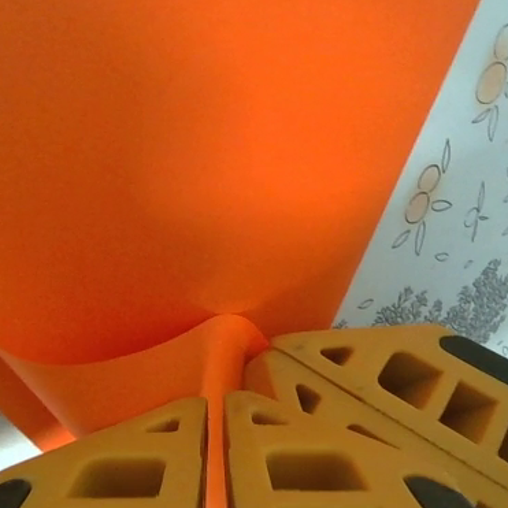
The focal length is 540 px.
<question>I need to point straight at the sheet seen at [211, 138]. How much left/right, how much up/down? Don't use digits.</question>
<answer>left by zero centimetres, then up by four centimetres</answer>
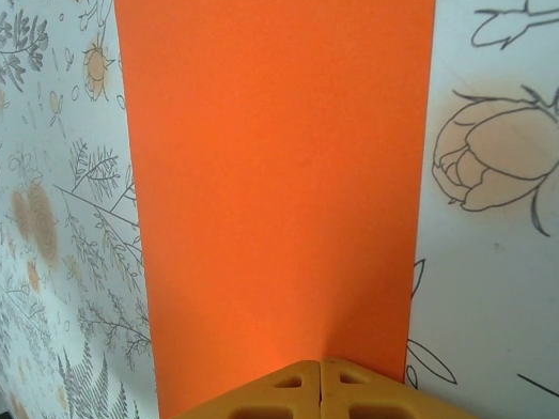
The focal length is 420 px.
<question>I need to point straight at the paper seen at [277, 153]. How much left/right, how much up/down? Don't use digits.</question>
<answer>left by one centimetre, then up by five centimetres</answer>
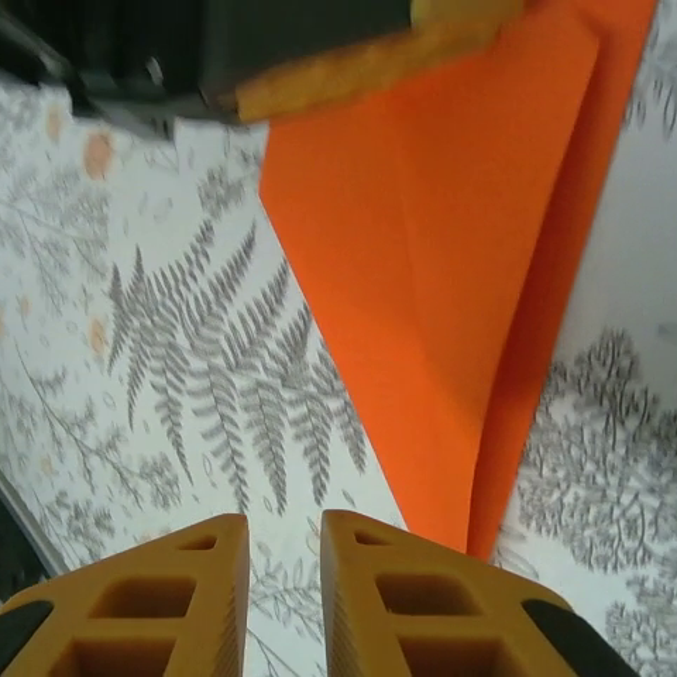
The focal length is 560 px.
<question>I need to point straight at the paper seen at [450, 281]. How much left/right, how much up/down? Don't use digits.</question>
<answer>right by four centimetres, then up by two centimetres</answer>
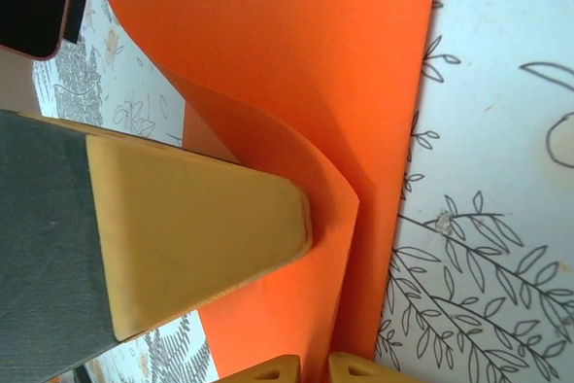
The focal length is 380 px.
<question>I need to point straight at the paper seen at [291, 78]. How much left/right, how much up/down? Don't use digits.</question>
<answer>left by one centimetre, then up by six centimetres</answer>
